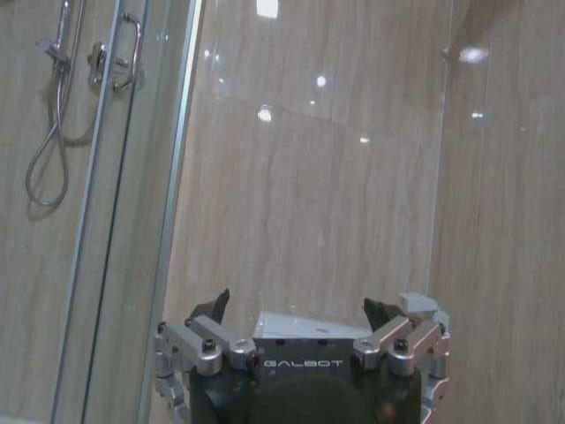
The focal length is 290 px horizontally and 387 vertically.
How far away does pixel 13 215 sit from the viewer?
3.441ft

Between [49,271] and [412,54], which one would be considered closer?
[49,271]

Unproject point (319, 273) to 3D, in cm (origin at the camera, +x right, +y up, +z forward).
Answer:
(13.0, -16.8, 113.9)

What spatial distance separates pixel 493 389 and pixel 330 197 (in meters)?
0.682

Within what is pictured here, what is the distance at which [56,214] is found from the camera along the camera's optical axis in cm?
105.7

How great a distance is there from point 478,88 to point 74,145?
58.51 inches

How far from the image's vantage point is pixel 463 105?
42.81 inches

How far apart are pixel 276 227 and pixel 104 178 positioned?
2.030 ft

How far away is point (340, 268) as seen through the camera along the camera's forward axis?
1.148 meters

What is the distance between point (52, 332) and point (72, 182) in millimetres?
411

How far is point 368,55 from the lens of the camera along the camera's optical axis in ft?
3.949

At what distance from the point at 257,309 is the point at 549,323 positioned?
33.61 inches

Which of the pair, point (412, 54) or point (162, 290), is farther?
point (412, 54)

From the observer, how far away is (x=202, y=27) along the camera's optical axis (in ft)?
3.782

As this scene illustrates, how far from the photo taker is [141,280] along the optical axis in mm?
1034

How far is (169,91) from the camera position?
3.566ft

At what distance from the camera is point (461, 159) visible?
3.504ft

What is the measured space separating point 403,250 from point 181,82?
1.008 m

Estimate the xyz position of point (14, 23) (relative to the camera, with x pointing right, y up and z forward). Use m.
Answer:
(-1.030, 0.549, 1.095)

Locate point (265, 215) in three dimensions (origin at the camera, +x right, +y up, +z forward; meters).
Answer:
(-0.083, 0.001, 1.136)
